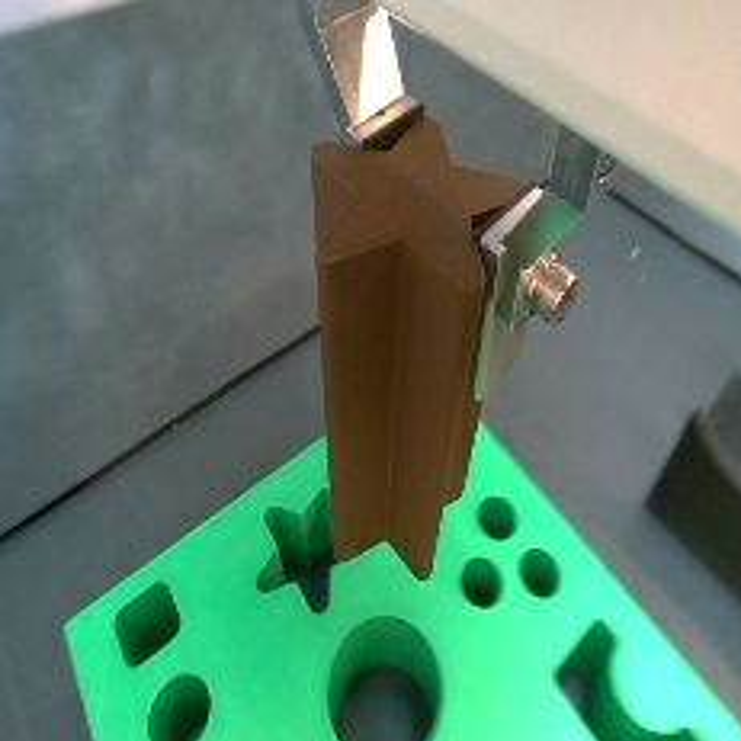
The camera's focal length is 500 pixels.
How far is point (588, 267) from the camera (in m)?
0.484
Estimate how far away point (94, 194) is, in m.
0.332
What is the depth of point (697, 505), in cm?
31.0
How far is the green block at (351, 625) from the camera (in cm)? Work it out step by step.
Actual size ≈ 28.4 cm
Opposite edges: (68, 625), (649, 625)
Size in the image = 649 - 68 = 581 px
Distance = focal length × actual size / size in the image = 500 × 28.4 / 581 = 24.4 cm
